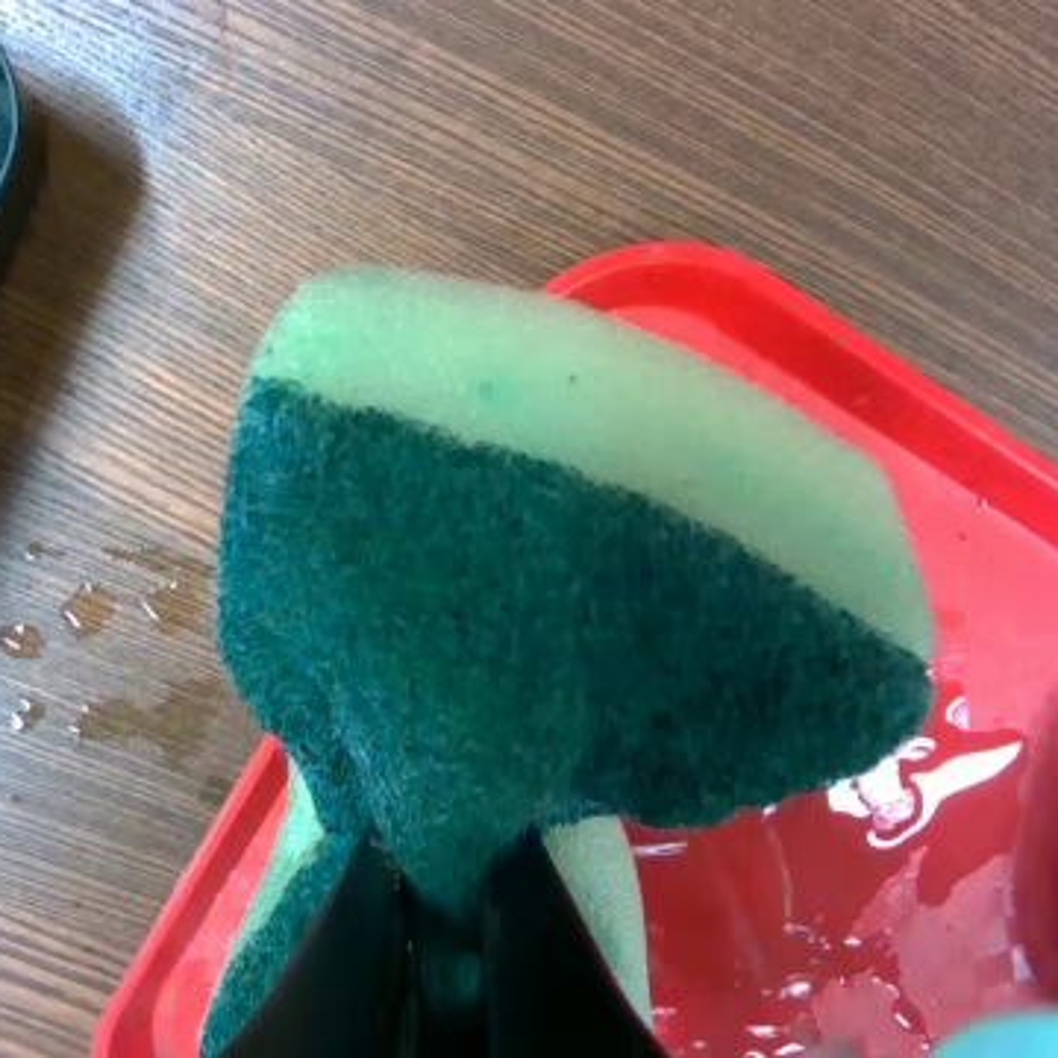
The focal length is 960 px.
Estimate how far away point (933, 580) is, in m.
0.264
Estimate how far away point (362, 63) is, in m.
0.227
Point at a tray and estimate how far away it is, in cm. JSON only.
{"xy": [874, 912], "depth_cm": 28.7}
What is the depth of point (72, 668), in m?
0.253
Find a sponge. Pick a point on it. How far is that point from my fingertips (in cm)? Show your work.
Where the fingertips would meet: pixel (445, 869), depth ≈ 9.5 cm
Sponge: pixel (574, 603), depth ≈ 7.9 cm
Ahead = object depth - fingertip depth = 7.9 - 9.5 = -1.6 cm
Right of the fingertips ≈ 1.1 cm
Down from the fingertips ≈ -2.8 cm
Distance = sqrt(ahead^2 + right^2 + down^2) = sqrt((-1.6)^2 + 1.1^2 + (-2.8)^2) = 3.4 cm
